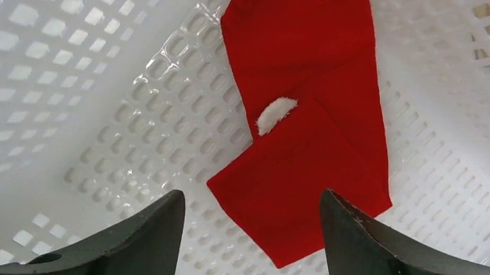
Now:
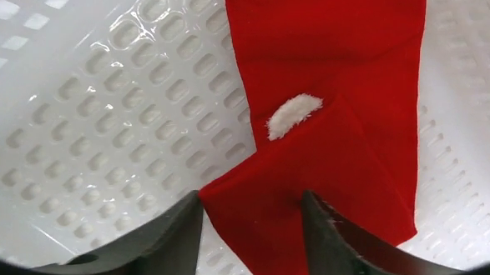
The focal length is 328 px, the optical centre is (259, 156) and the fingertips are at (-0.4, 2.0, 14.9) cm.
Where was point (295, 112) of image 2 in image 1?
[277, 112]
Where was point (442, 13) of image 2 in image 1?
[391, 19]
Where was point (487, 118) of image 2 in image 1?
[446, 93]
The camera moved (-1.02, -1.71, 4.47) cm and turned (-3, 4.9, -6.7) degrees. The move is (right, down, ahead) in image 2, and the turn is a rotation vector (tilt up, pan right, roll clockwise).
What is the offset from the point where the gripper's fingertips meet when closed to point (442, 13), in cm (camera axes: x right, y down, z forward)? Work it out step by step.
In image 1: (391, 19)
Lens distortion: small
With the camera's turn undone = (391, 19) rotated by (3, -4.9, 6.7) degrees = (378, 18)
Disparity in x = 378 − 442 = -64 px
Pixels from centre = 378 − 259 = 119 px
Depth = (focal length × move right − pixels from centre × move ahead) ÷ disparity = (328 × (-1.02) − 119 × 4.47) ÷ (-64) = (-334.56 − 531.93) ÷ (-64) = -866.49 ÷ (-64) = 13.5 cm
Right of the camera = (x − centre x) × depth ÷ focal length = (442 − 259) × 13.5 ÷ 328 = 7.5 cm
Down from the camera = (y − centre y) × depth ÷ focal length = (13 − 156) × 13.5 ÷ 328 = -5.9 cm
From the fingertips = (right, down, depth) − fingertips = (7.5, -5.9, 13.5) − (-0.4, 2.0, 14.9) = (7.9, -7.9, -1.4) cm
Would the fingertips close on that exact spot? no
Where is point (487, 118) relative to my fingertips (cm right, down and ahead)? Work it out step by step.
In image 1: (446, 93)
Lens distortion: small
With the camera's turn undone = (446, 93) rotated by (3, -4.9, 6.7) degrees = (419, 98)
Disparity in x = 419 − 487 = -68 px
Pixels from centre = 419 − 259 = 160 px
Depth = (focal length × move right − pixels from centre × move ahead) ÷ disparity = (328 × (-1.02) − 160 × 4.47) ÷ (-68) = (-334.56 − 715.2) ÷ (-68) = -1049.76 ÷ (-68) = 15.4 cm
Right of the camera = (x − centre x) × depth ÷ focal length = (487 − 259) × 15.4 ÷ 328 = 10.7 cm
Down from the camera = (y − centre y) × depth ÷ focal length = (118 − 156) × 15.4 ÷ 328 = -1.8 cm
From the fingertips = (right, down, depth) − fingertips = (10.7, -1.8, 15.4) − (-0.4, 2.0, 14.9) = (11.1, -3.8, 0.5) cm
Would the fingertips close on that exact spot? no
